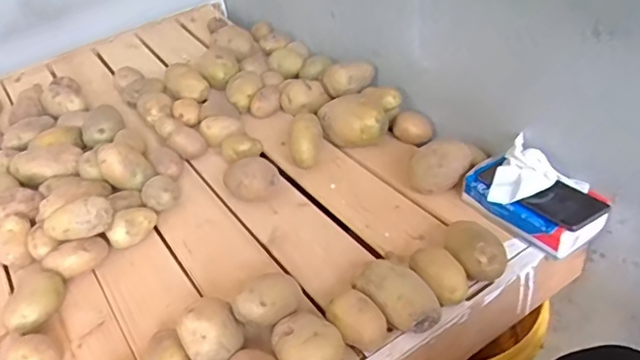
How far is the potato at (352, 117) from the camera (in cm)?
83.5
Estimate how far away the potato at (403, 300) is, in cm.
58.4
